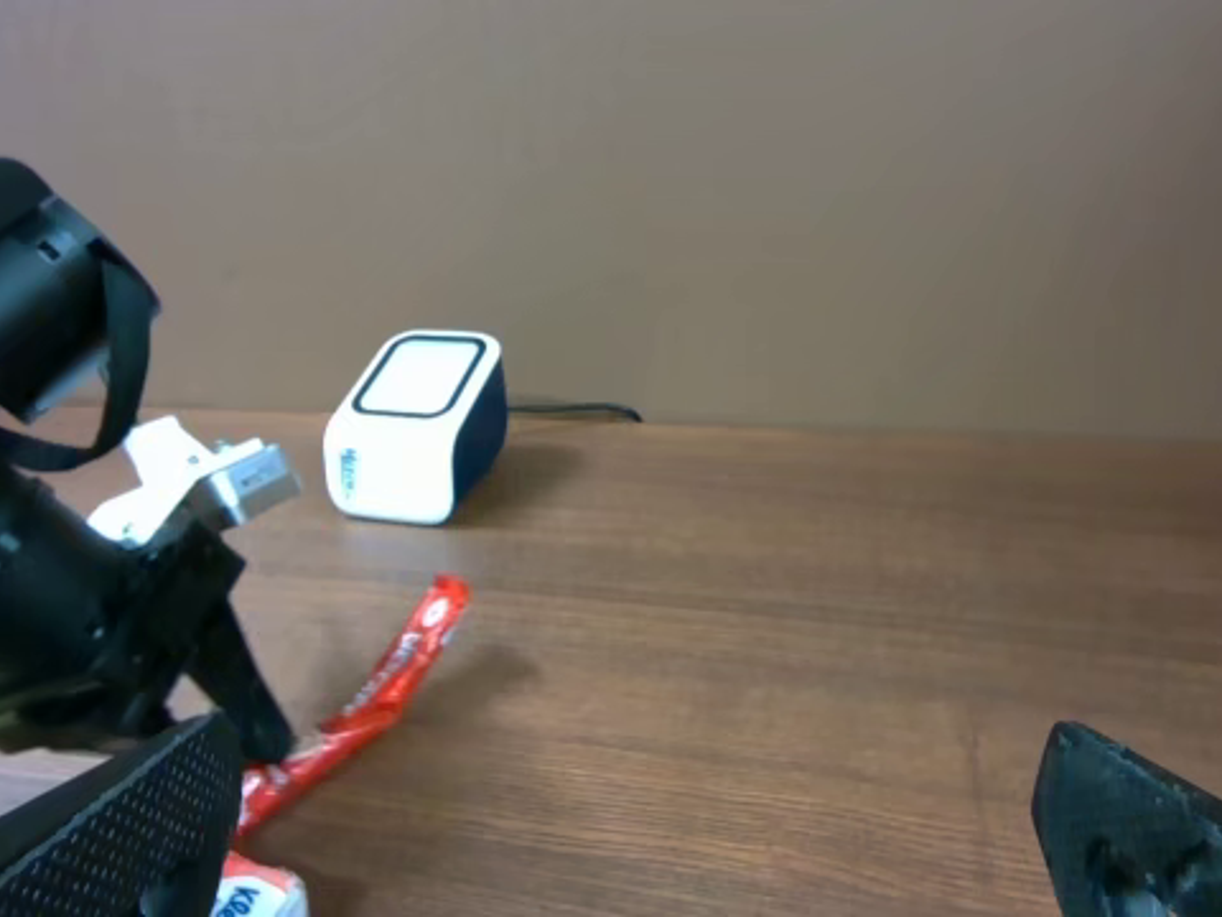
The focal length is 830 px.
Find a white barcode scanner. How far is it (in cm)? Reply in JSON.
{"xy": [418, 424], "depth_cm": 50.0}
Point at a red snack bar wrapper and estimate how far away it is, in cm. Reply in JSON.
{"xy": [276, 780], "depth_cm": 32.0}
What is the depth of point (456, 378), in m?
0.53
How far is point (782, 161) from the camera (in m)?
0.54
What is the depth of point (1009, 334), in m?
0.56
